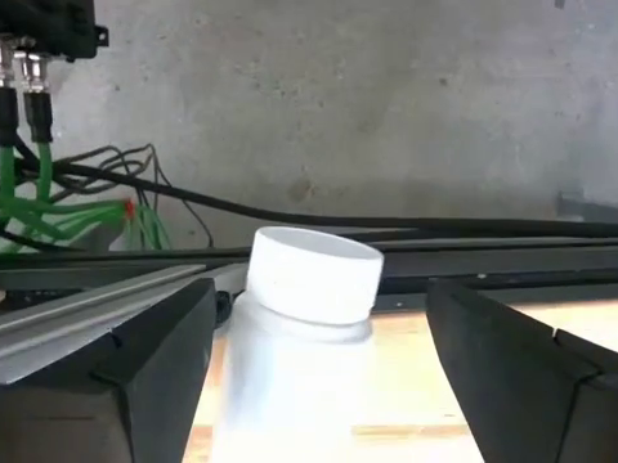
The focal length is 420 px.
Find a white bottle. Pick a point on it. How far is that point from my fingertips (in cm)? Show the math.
Where the fingertips would meet: pixel (333, 301), depth ≈ 10.9 cm
White bottle: pixel (299, 328), depth ≈ 11.2 cm
Forward = object depth - fingertip depth = 11.2 - 10.9 = 0.3 cm
Right of the fingertips ≈ -0.9 cm
Down from the fingertips ≈ 0.8 cm
Straight-line distance = √(forward² + right² + down²) = √(0.3² + (-0.9)² + 0.8²) = 1.2 cm
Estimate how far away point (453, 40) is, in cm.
100.2
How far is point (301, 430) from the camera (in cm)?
11.9
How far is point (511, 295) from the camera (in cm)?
15.5
